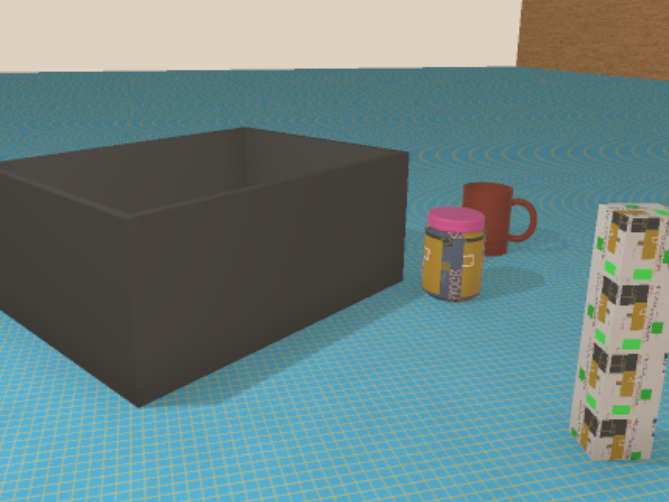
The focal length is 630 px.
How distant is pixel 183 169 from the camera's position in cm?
87.6

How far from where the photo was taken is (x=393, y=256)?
807 millimetres

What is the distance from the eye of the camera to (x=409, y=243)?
978 millimetres

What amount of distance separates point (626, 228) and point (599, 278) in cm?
5.1

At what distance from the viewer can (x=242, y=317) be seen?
62.0cm

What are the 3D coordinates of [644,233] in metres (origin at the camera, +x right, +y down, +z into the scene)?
(0.211, -0.013, 0.447)

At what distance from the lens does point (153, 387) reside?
554 millimetres

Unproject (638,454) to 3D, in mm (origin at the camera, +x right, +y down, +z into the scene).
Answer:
(229, 152, 509)

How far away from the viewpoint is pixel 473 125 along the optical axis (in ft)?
7.16

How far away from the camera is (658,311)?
0.47 meters

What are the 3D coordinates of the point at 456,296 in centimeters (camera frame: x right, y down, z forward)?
(14.3, 5.3, 76.9)

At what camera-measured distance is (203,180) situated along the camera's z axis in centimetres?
90.9

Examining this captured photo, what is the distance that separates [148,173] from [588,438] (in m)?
0.60

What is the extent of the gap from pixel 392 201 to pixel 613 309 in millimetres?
349

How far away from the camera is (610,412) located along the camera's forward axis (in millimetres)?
494

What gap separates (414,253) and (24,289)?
1.731 feet
